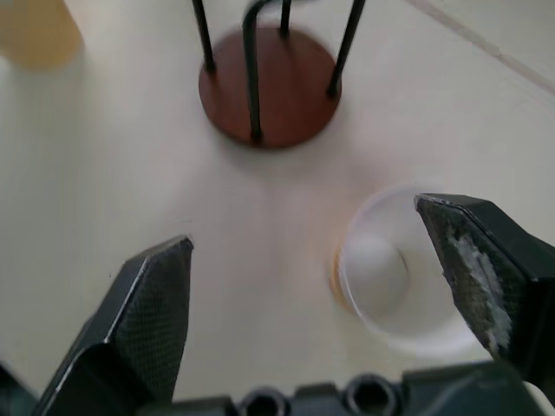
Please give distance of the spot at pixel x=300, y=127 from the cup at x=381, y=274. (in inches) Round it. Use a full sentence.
The vector from the spot at pixel x=300, y=127 to the cup at x=381, y=274 has a length of 5 inches.

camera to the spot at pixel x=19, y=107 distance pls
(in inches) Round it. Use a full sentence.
The z-distance from the camera to the spot at pixel x=19, y=107 is 9 inches.

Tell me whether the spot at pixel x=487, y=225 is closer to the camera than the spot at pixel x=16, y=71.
yes

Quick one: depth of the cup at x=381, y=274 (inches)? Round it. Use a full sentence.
The cup at x=381, y=274 has a depth from the camera of 9 inches.

